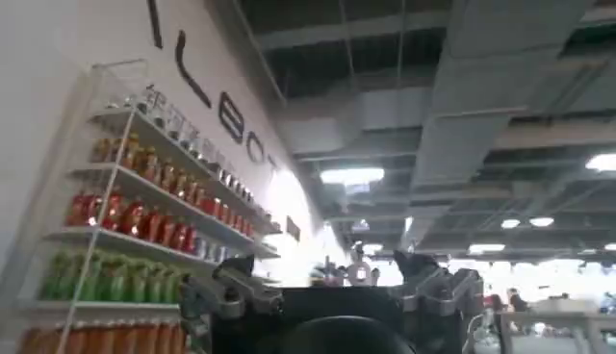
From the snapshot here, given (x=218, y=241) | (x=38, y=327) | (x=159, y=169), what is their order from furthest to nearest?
(x=218, y=241) > (x=159, y=169) > (x=38, y=327)

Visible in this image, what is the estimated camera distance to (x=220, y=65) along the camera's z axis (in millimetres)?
3347

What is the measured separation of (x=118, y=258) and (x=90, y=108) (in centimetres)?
80.6

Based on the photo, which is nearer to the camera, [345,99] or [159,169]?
[159,169]

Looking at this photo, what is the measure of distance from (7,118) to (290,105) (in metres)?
3.662

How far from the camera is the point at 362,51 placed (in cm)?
432.5

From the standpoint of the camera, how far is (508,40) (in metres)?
2.864

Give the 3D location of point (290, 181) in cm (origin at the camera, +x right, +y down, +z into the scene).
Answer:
(-38.1, -3.3, 563.5)

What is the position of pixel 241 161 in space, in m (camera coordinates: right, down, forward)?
(-0.826, -0.258, 3.730)

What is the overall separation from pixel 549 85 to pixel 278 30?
11.487 ft

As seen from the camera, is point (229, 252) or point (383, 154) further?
point (383, 154)

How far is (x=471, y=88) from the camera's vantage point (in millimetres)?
3541

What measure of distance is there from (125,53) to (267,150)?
2637mm

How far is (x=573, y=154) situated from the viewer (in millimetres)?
5439

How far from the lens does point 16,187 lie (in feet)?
4.623

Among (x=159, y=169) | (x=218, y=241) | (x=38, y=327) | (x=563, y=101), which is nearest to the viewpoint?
(x=38, y=327)

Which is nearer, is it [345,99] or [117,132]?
[117,132]

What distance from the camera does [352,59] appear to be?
4471 mm

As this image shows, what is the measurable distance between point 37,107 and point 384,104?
4068 millimetres

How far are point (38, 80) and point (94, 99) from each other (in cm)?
23.9

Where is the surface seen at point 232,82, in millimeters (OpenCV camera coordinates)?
(-902, -1146, 3614)

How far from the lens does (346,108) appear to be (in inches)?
179.24

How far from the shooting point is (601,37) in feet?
12.120
